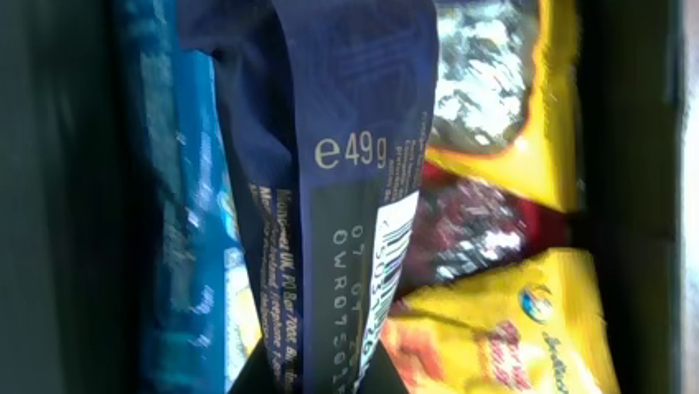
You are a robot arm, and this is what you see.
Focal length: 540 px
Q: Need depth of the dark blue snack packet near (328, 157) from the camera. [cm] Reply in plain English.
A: The range from the camera to the dark blue snack packet near (328, 157) is 5.9 cm.
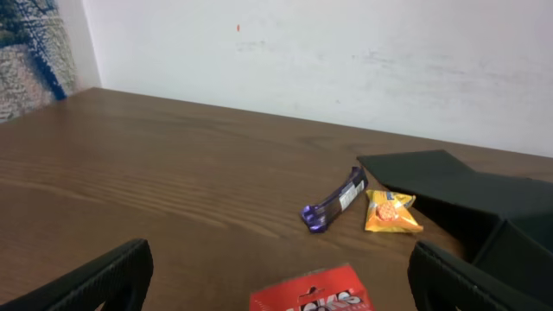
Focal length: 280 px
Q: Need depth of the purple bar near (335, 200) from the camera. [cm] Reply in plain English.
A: The range from the camera to the purple bar near (335, 200) is 34.3 cm.
